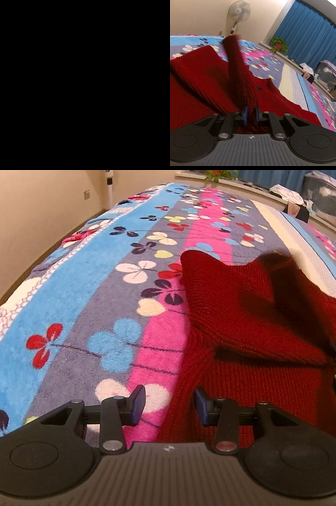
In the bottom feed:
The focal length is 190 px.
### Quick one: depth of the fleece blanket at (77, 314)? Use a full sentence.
The z-distance from the camera to the fleece blanket at (77, 314) is 9.5 in.

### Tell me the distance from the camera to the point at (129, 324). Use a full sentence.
Seen from the camera, the point at (129, 324) lies at a depth of 9.4 in.

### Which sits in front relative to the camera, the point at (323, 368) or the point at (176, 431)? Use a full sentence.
Of the point at (323, 368) and the point at (176, 431), the one in front from the camera's view is the point at (176, 431).

